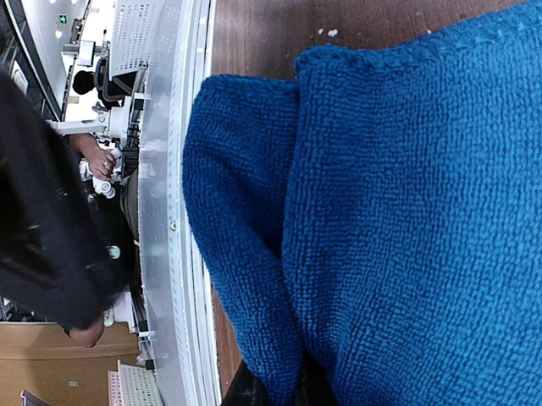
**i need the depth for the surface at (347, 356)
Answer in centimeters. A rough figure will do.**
6 centimeters

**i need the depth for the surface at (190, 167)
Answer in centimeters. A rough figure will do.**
7 centimeters

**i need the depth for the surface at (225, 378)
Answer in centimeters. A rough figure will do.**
18 centimeters

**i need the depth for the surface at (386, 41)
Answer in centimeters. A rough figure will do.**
7 centimeters

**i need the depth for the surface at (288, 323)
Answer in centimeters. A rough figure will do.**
7 centimeters

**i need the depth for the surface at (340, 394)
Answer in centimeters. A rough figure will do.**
6 centimeters

